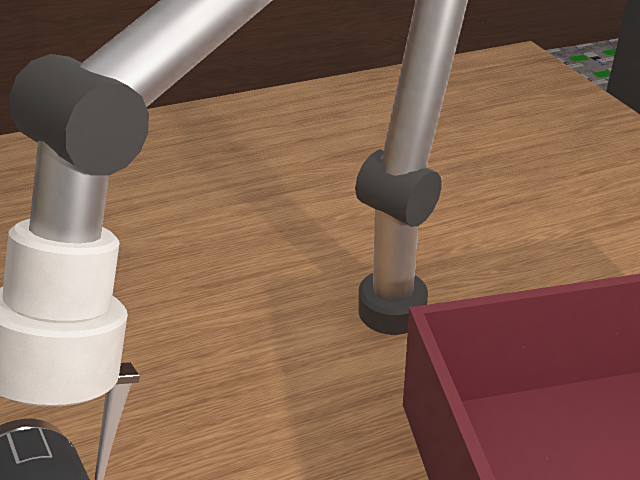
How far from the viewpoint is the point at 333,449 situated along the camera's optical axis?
637 mm

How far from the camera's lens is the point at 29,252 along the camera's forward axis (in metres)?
0.410

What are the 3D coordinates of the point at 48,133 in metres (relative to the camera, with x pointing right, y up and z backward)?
(-0.145, 0.057, -0.396)

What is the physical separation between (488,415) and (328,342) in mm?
170

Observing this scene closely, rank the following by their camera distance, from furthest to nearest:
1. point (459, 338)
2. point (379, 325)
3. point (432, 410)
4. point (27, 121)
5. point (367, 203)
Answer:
point (379, 325), point (367, 203), point (459, 338), point (432, 410), point (27, 121)

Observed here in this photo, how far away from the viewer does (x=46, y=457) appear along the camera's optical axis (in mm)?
480

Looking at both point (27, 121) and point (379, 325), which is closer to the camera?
point (27, 121)

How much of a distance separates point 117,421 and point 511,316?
322 mm

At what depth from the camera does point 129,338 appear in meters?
0.748

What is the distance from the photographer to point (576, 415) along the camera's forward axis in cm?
65.5

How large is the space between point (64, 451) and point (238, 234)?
417 millimetres

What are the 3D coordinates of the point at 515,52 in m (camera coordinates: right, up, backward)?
(0.333, 0.320, -1.270)

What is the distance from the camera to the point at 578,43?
3.225 metres

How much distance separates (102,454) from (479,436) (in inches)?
12.51

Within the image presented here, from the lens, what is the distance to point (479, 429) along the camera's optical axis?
25.43 inches

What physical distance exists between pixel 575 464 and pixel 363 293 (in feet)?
0.814

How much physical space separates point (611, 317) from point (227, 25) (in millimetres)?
412

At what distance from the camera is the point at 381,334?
744 millimetres

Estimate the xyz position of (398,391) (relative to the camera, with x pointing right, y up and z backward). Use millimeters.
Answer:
(72, -140, -686)

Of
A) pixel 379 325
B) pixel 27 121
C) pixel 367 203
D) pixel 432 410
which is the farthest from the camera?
pixel 379 325

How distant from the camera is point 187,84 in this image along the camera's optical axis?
279.2cm

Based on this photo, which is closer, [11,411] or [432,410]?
[432,410]

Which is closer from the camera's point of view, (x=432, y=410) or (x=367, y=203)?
(x=432, y=410)
